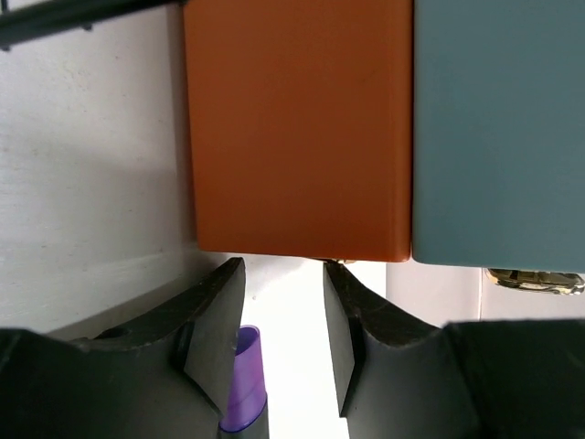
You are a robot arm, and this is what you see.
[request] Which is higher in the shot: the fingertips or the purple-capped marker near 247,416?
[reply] The fingertips.
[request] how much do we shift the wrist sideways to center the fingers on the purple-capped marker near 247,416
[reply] 1.2cm left.
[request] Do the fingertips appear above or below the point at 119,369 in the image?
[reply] Above.
